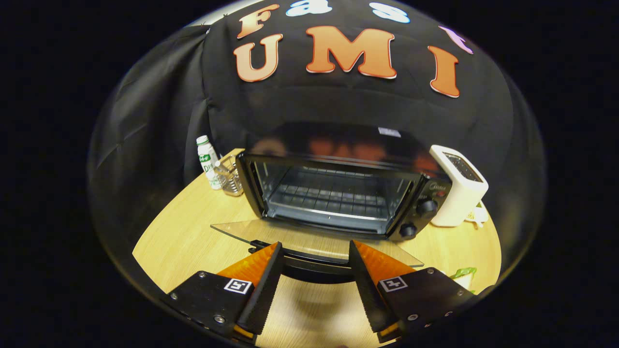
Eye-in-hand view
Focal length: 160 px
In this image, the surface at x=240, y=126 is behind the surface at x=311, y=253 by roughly 49.4 centimeters.
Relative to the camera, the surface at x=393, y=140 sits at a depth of 25.8 centimeters.
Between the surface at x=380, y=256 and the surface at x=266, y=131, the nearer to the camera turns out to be the surface at x=380, y=256.
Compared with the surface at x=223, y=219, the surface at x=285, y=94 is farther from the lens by 26.3 centimeters.
